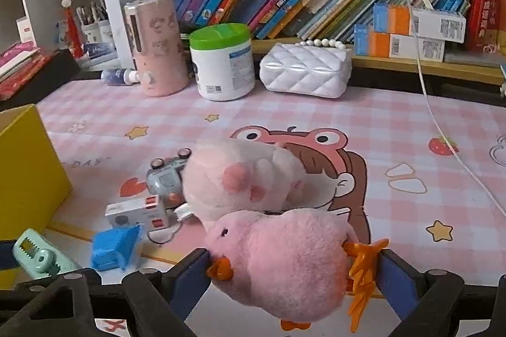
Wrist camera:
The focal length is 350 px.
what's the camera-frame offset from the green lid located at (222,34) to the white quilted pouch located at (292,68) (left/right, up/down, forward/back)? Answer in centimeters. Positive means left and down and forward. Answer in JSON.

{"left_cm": -9.8, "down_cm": 5.2, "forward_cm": 0.6}

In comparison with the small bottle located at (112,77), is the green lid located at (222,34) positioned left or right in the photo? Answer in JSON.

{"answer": "right"}

